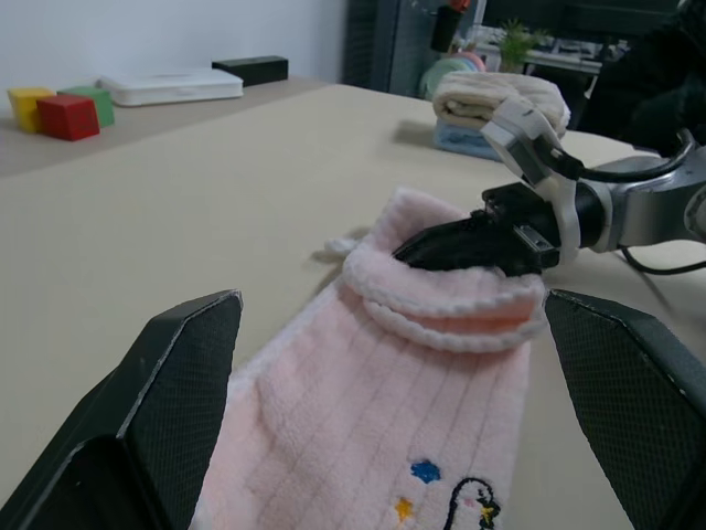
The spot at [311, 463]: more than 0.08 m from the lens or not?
yes
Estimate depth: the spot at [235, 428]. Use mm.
180
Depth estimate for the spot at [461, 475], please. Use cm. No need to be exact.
18
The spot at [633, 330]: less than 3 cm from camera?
no
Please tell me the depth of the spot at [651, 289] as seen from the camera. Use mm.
323
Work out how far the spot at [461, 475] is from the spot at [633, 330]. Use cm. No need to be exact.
13
